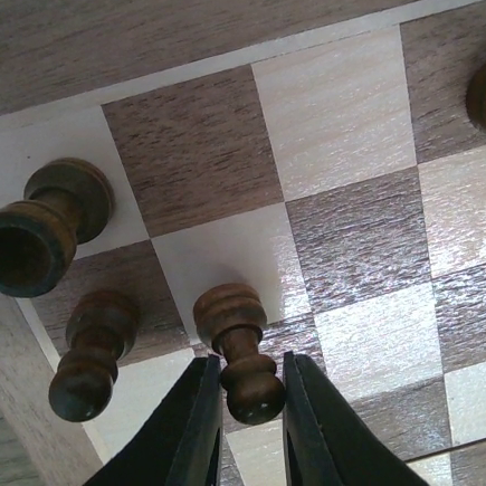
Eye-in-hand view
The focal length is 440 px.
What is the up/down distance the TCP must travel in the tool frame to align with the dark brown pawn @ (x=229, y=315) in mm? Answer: up: 13 mm
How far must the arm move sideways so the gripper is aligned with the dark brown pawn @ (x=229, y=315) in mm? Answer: left: 5 mm
